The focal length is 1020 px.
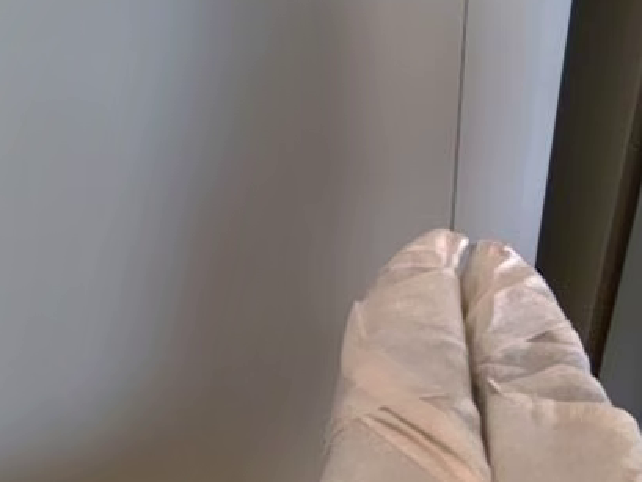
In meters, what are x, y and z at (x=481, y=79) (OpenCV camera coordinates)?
(0.082, -0.082, 0.528)

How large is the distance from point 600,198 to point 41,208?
1.100ft

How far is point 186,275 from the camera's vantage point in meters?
0.50

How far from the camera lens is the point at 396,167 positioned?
53.4 cm

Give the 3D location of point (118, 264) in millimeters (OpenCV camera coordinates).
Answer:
(-93, 11, 479)

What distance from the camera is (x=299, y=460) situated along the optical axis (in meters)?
0.64

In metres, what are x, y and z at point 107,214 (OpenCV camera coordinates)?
(-0.094, -0.011, 0.460)

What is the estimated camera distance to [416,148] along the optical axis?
0.53m

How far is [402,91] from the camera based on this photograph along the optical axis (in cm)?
50.8

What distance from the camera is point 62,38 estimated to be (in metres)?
0.40

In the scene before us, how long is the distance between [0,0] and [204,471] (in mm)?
315

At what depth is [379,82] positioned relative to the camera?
0.49 metres

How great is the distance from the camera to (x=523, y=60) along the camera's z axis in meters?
0.54

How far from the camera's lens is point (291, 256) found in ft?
1.75
